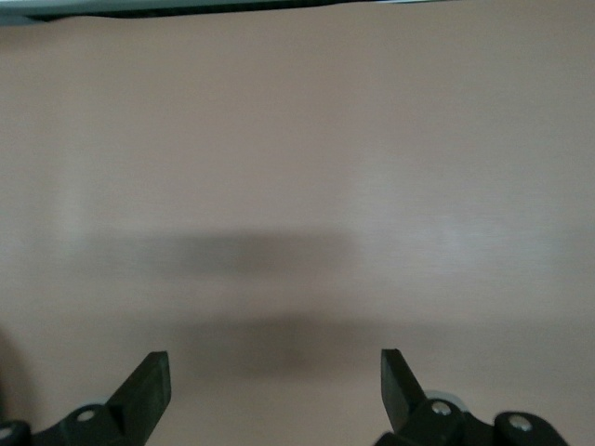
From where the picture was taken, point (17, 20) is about 11 inches away.
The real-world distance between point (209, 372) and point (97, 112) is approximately 8 inches.
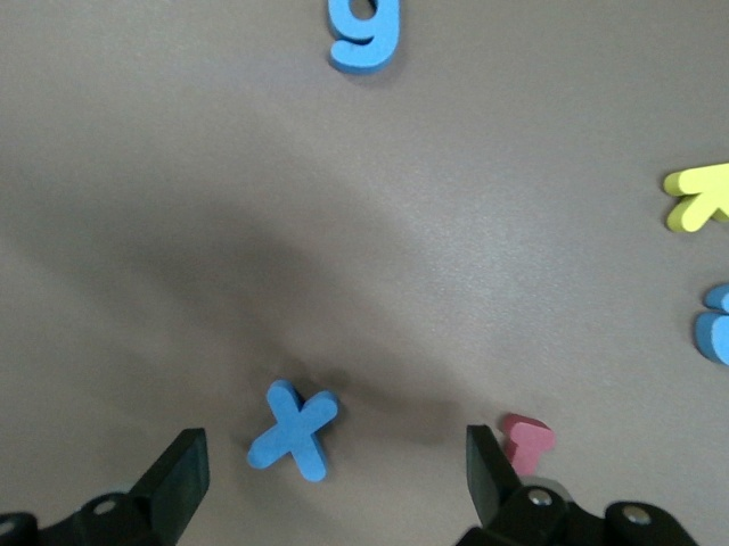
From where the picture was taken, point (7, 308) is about 6 inches away.
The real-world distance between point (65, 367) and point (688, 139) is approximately 9 inches.
